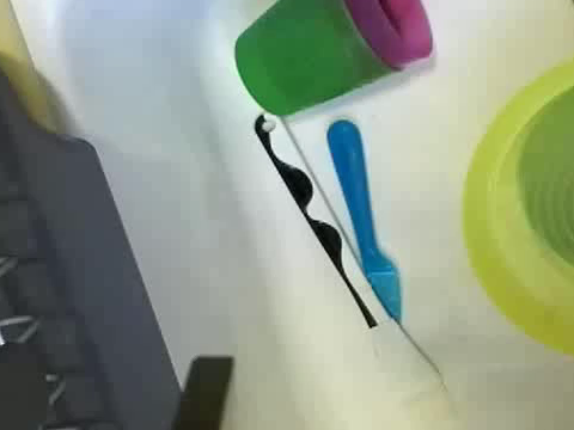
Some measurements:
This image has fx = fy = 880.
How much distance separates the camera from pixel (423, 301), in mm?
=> Looks like 594 mm.
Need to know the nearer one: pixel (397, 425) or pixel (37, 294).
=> Pixel (37, 294), by the look of it.
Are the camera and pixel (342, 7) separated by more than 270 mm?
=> Yes
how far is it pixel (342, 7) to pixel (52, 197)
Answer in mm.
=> It's about 186 mm.
